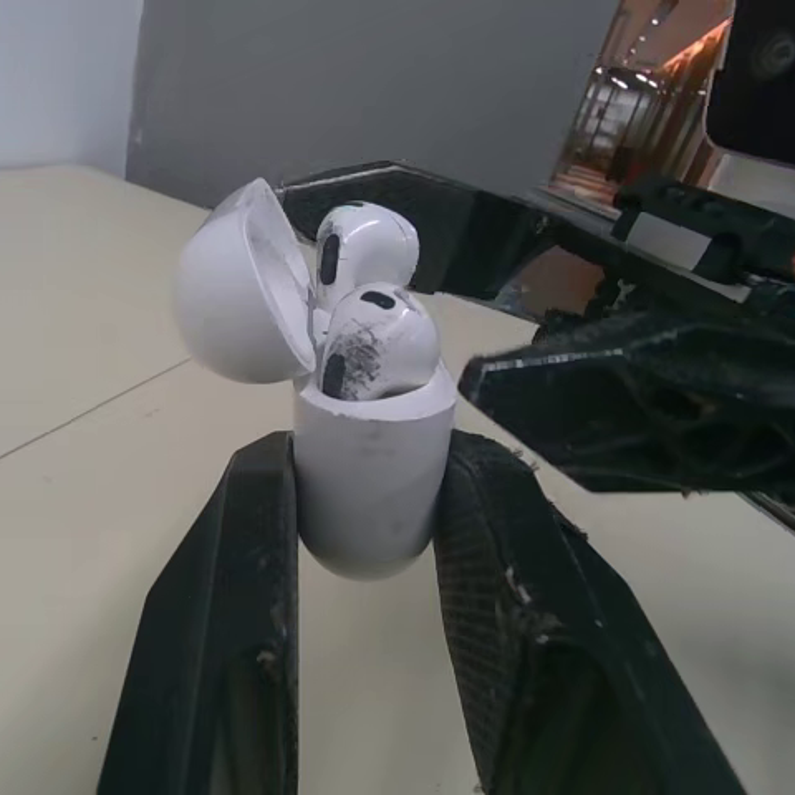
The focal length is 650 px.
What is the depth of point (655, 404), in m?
0.084
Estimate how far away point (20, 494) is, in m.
0.264
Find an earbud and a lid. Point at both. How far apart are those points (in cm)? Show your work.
Earbud: at (381, 346), depth ≈ 7.3 cm
Lid: at (240, 285), depth ≈ 7.1 cm
Offset in the image plane ≈ 1.7 cm
Depth offset = 7.3 - 7.1 = 0.2 cm
Straight-line distance = √(offset in the image plane² + depth offset²) = √(1.7² + 0.2²) = 1.7 cm
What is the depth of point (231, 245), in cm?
7.3
